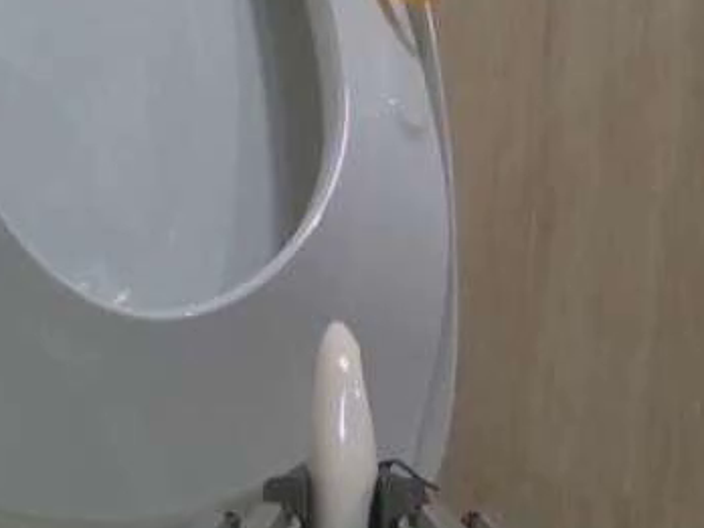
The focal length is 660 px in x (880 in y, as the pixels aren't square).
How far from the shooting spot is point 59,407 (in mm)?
227

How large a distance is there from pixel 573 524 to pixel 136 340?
49.4 centimetres

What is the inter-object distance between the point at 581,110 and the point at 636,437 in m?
0.256

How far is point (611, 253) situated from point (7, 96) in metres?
0.538

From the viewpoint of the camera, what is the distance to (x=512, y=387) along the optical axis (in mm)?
680

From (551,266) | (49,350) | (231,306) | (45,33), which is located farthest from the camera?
(551,266)

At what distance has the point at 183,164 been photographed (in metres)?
0.340

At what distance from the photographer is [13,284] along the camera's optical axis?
0.700 ft

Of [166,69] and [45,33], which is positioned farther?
[166,69]

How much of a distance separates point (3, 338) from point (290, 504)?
112 millimetres

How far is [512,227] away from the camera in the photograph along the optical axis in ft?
2.350

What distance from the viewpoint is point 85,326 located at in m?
0.229

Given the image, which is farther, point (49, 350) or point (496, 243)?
point (496, 243)

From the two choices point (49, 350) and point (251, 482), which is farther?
point (251, 482)

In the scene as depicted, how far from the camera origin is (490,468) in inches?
26.78

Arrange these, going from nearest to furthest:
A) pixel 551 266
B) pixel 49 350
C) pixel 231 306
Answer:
pixel 49 350 → pixel 231 306 → pixel 551 266

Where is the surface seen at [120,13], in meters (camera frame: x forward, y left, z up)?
(0.338, 0.121, 0.098)

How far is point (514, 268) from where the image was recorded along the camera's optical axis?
70.5 centimetres

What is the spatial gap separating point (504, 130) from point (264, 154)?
45.1cm

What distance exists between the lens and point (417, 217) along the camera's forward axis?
354mm

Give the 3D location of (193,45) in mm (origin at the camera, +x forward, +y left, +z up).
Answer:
(364, 89, 91)

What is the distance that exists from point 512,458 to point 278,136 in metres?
0.417

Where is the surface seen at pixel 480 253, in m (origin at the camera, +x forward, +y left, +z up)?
(0.737, -0.141, 0.008)
